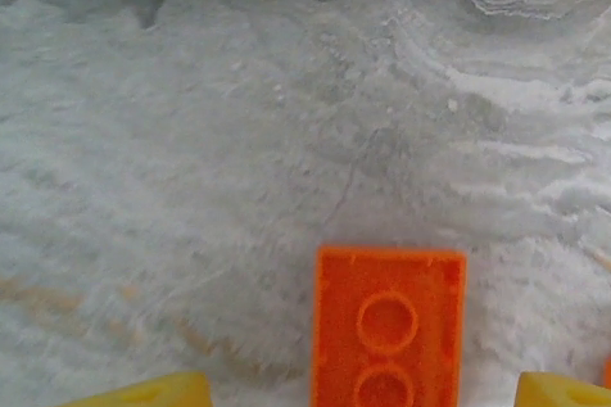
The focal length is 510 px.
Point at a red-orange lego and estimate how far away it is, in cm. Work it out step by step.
Location: (388, 303)
Edges: (312, 381), (457, 388)
Span in pixels = √((457 − 312)² + (388 − 381)²) = 145 px
True span ≈ 3.2 cm
Distance = focal length × true span ÷ span in pixels = 510 × 3.2 ÷ 145 = 11.3 cm
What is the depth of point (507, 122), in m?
0.119
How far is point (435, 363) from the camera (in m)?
0.111
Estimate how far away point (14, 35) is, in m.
0.114
